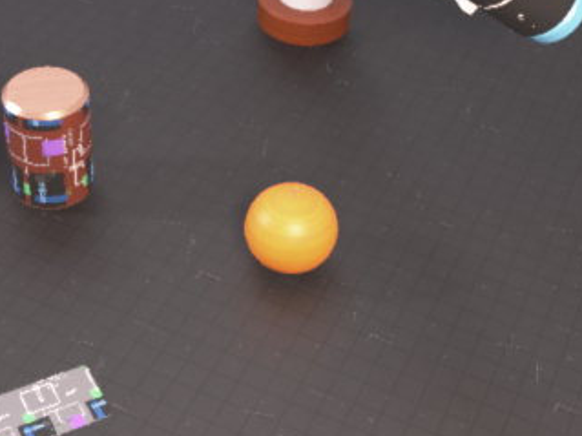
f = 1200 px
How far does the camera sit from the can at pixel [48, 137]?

101.8 centimeters from the camera.

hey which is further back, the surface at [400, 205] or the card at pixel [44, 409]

The farther one is the surface at [400, 205].

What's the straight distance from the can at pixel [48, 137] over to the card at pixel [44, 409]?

roughly 23.8 centimeters

